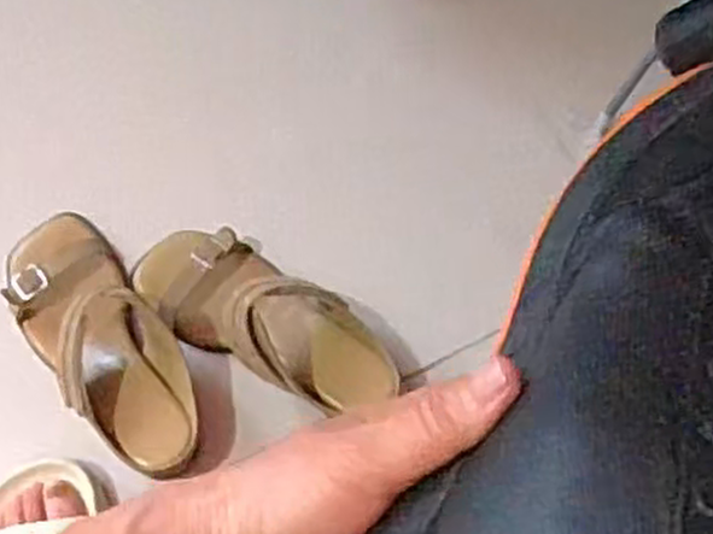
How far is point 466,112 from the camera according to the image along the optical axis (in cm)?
103.5

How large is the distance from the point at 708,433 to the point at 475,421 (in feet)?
0.22

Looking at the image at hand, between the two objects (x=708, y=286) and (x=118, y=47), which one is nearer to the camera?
(x=708, y=286)

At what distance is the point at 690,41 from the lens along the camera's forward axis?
2.174ft

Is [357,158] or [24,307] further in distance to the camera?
[357,158]

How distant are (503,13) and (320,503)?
0.80 metres

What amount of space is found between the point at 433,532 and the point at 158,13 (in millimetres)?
831

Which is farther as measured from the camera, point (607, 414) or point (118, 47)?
point (118, 47)

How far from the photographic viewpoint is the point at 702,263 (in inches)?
11.53

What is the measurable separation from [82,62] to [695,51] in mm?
617

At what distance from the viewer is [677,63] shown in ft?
2.19

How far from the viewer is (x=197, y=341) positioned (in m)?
0.78

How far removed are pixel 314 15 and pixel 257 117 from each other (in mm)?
126

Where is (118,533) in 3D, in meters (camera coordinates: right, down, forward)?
(-0.073, 0.082, 0.288)

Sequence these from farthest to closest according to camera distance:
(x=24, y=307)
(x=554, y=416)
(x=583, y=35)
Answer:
(x=583, y=35)
(x=24, y=307)
(x=554, y=416)

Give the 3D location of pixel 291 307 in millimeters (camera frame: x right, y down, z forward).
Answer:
(-55, 34, 794)

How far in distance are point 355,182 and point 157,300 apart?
0.35 metres

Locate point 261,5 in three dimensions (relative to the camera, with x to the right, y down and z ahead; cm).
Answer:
(-10.3, -28.2, 101.5)

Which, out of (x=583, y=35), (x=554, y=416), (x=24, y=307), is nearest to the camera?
(x=554, y=416)

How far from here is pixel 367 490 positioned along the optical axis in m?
0.29

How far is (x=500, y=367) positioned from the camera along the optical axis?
289 millimetres

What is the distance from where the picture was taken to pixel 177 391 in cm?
73.2

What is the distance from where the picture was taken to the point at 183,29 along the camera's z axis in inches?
39.66
